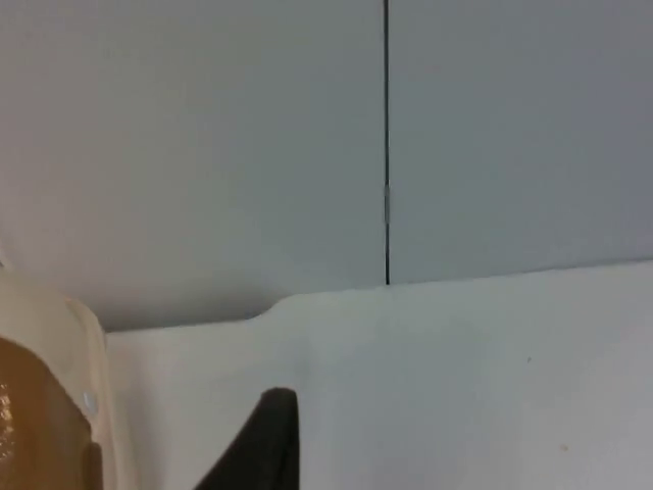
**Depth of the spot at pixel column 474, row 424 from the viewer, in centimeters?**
59.5 centimeters

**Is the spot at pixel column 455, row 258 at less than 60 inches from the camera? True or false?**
True

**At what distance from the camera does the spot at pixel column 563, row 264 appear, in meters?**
0.717 meters

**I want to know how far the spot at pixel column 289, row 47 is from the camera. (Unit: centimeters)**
50.2 centimeters

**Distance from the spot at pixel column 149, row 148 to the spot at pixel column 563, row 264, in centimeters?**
47.0 centimeters

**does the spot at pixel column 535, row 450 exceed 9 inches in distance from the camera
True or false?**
True

